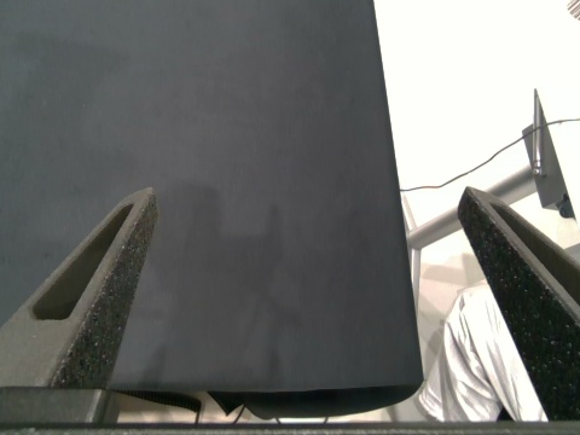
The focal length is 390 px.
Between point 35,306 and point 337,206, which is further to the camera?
point 337,206

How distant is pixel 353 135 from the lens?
1.597ft

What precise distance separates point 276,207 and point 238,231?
1.98 inches

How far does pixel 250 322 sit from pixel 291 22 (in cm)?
39.6

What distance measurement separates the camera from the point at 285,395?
14.78 inches

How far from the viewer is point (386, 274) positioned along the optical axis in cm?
43.1

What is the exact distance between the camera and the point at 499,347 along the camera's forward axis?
0.703 metres

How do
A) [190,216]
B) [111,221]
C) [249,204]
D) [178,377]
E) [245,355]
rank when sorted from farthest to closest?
[249,204] → [190,216] → [245,355] → [178,377] → [111,221]

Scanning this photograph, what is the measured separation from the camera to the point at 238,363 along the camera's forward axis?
35.1 centimetres

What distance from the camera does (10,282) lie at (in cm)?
31.7

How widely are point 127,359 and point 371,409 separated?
242 mm

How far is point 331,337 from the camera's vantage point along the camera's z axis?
0.387m

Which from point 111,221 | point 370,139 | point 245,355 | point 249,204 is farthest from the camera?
point 370,139

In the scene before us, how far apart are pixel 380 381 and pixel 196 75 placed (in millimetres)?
385

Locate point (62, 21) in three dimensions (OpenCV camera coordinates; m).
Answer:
(-0.254, -0.219, 0.424)

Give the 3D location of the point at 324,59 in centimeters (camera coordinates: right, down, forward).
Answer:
(4.5, -20.8, 51.9)

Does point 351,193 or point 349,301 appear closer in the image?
point 349,301

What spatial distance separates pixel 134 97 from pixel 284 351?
0.307m

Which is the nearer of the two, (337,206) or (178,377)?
(178,377)

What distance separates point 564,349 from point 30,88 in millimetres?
467

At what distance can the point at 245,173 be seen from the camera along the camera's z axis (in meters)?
0.424

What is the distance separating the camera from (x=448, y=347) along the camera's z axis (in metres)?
0.801

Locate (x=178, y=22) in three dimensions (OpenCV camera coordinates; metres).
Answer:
(-0.137, -0.238, 0.471)
